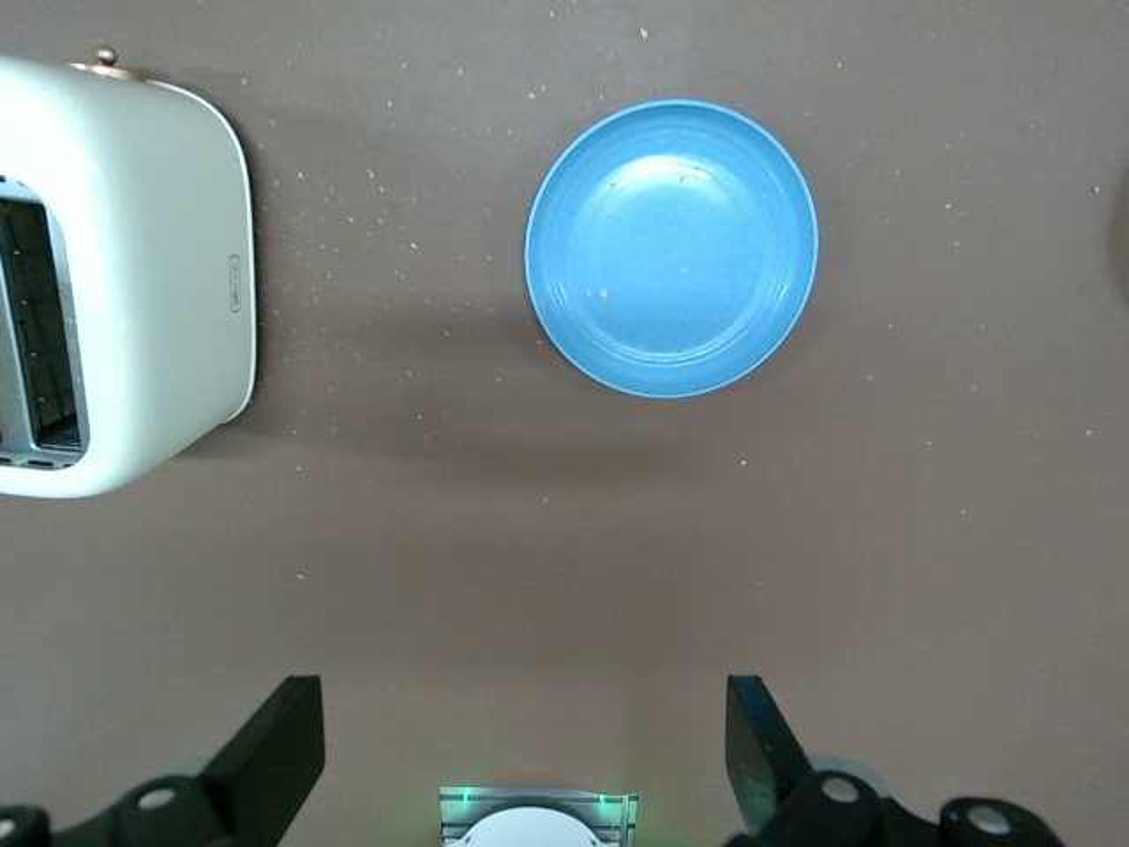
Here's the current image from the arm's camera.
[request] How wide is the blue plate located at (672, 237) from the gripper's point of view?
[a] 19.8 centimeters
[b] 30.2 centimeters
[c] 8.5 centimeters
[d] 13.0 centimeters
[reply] [a]
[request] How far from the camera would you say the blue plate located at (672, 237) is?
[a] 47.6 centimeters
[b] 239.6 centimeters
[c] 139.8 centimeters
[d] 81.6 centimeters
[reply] [a]
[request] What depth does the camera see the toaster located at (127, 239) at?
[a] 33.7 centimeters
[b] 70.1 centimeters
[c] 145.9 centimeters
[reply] [a]
